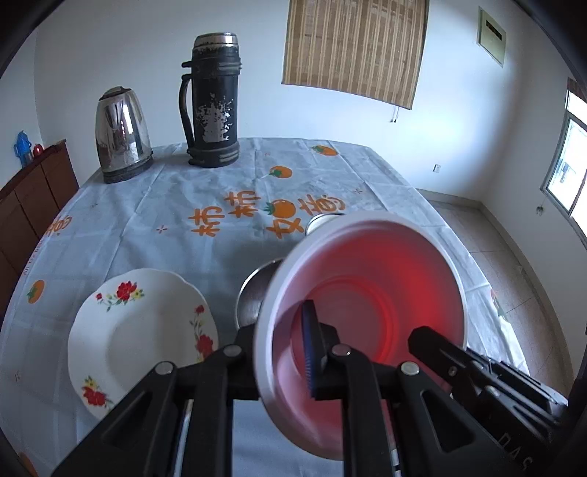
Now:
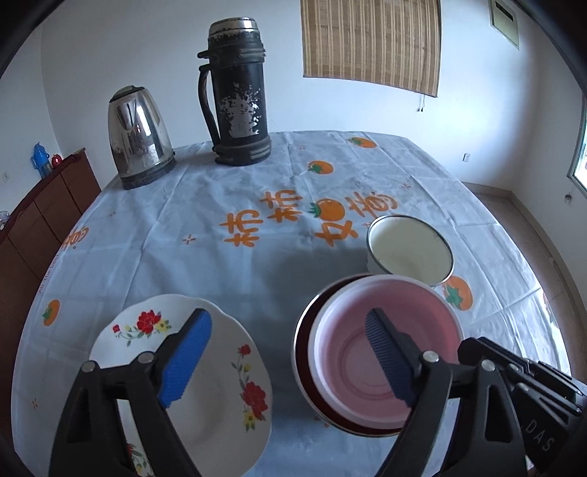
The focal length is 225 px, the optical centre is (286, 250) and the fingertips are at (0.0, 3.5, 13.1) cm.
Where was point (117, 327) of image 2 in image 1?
[100, 295]
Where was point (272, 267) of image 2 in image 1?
[229, 253]
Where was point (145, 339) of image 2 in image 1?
[122, 305]
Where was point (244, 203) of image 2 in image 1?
[210, 201]
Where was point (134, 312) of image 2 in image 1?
[114, 283]
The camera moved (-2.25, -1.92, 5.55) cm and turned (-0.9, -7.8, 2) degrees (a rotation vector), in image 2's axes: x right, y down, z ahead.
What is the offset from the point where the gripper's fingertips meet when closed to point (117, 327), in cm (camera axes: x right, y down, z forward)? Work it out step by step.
In image 1: (100, 295)
Lens distortion: too large to triangulate
Depth by eye ~ 16.3 cm
Right of the camera ~ -16.4 cm
Down from the camera ~ 7.4 cm
Offset = (right, down, depth) - fingertips = (-16.4, 7.4, 16.3) - (0.0, 3.5, 13.1) = (-16.4, 3.9, 3.2) cm
Between the fingers? no
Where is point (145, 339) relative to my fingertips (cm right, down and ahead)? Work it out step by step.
In image 1: (122, 305)
Lens distortion: too large to triangulate
Depth by eye ~ 17.2 cm
Right of the camera ~ -13.5 cm
Down from the camera ~ 8.5 cm
Offset = (right, down, depth) - fingertips = (-13.5, 8.5, 17.2) - (0.0, 3.5, 13.1) = (-13.5, 5.0, 4.1) cm
Between the fingers? no
